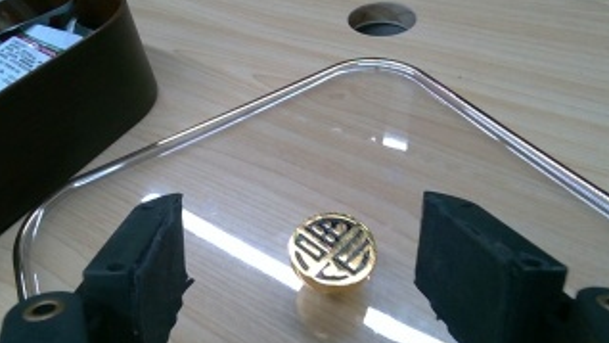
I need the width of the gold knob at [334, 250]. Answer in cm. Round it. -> 3 centimetres
